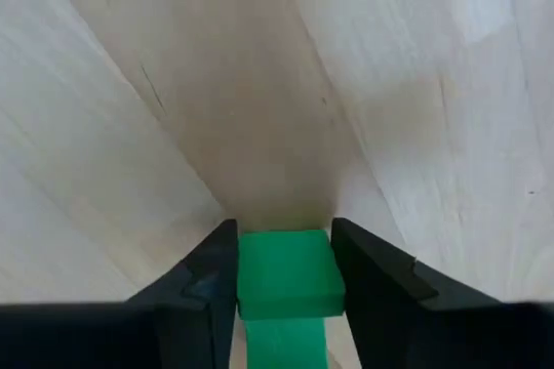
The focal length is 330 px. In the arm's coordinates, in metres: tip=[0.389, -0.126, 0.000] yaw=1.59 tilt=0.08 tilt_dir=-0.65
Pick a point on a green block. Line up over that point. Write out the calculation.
Green block: pixel (289, 282)
Where the gripper would land: (281, 241)
Error right in the picture ≈ 0.001 m
Error up in the picture ≈ 0.001 m
Picture right, in the arm's axes = (cos(yaw), sin(yaw)) = (cos(1.59), sin(1.59)) = (-0.019, 1.000)
Picture up, in the arm's axes = (-sin(yaw), cos(yaw)) = (-1.000, -0.019)
Move = error right × picture right + error up × picture up = 0.001 × (-0.019, 1.000) + 0.001 × (-1.000, -0.019) = (-0.001, 0.001) m
Target = tip + move = (0.389, -0.126) + (-0.001, 0.001) = (0.388, -0.125) m
Distance to move = √((-0.001)² + 0.001²) = 0.001 m
Lined up before the move (within 0.02 m)? 0.001 < 0.02, so yes
